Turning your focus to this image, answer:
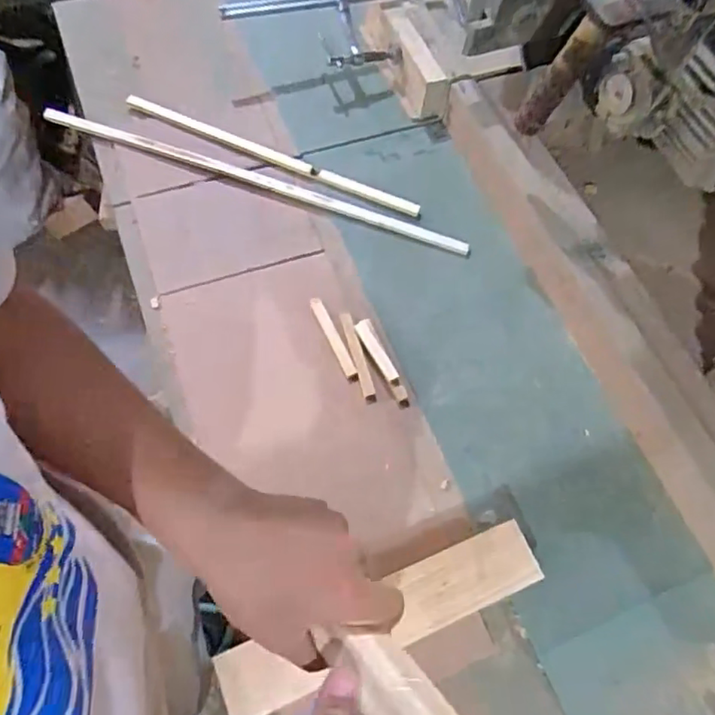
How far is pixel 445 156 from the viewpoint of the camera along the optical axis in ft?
2.562

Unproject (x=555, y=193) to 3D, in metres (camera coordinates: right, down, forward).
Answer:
(0.233, -0.194, 0.691)

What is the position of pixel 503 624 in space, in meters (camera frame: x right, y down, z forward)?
(0.143, 0.262, 0.575)

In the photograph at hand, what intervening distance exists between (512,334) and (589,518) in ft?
0.716

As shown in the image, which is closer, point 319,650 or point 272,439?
point 319,650

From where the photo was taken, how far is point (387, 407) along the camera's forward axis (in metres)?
0.653

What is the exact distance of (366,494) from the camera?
2.016 ft

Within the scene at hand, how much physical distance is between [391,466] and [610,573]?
24.0 centimetres

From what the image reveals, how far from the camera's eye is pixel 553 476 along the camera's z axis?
2.033 ft

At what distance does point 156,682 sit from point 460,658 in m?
0.280

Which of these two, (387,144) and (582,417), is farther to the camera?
(387,144)

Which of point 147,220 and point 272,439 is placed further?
point 147,220

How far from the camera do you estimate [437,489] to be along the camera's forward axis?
618 millimetres

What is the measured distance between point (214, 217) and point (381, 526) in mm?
433

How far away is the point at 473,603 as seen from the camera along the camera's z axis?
0.543 m

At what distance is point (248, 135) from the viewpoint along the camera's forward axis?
80.5 cm

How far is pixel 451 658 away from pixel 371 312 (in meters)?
0.376

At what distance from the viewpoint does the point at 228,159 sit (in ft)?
2.575

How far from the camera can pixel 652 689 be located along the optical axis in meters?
0.555

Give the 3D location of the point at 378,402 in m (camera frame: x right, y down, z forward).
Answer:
(0.024, 0.050, 0.656)

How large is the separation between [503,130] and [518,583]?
0.528 meters

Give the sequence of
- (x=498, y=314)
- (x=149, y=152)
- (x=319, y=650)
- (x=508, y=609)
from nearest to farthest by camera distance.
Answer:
(x=319, y=650), (x=508, y=609), (x=498, y=314), (x=149, y=152)

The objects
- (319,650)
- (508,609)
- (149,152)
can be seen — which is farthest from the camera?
(149,152)
